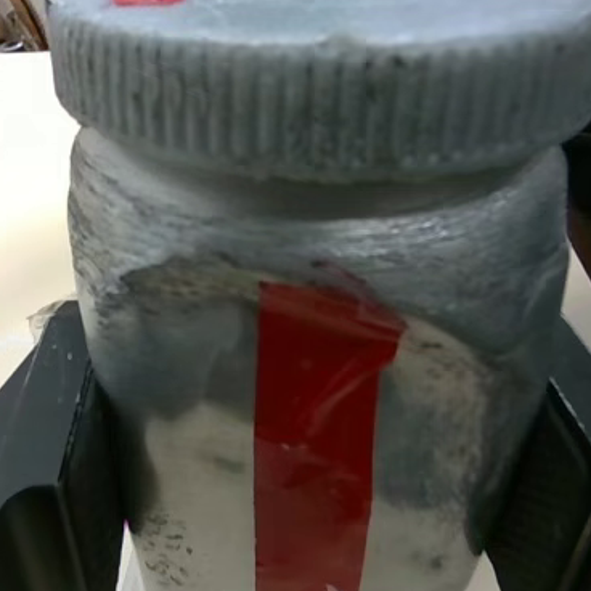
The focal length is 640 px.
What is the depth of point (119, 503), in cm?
7.6
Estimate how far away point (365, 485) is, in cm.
6.2
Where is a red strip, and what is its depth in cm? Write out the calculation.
Location: (318, 450)
Edge pixels: (254, 455), (372, 459)
Span in pixels = sqrt((372 - 254)^2 + (459 - 455)^2) = 118 px
True span: about 1.1 cm
Depth = focal length * true span / span in pixels = 640 * 1.1 / 118 = 6.0 cm
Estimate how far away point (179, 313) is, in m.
0.057
